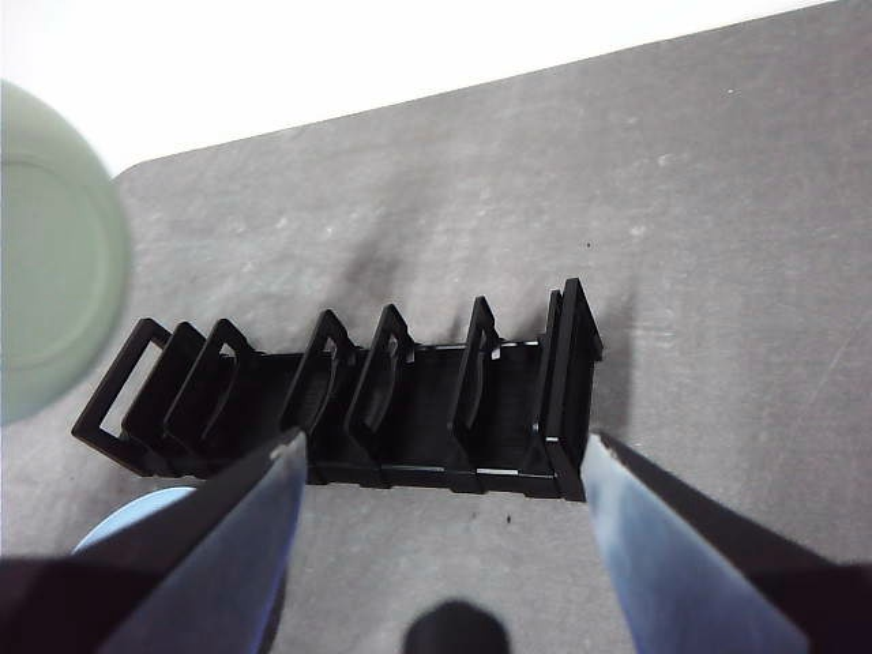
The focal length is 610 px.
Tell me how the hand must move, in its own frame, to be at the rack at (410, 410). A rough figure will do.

Left: 3 centimetres; down: 15 centimetres; forward: 29 centimetres.

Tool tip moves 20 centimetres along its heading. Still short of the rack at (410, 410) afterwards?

Yes.

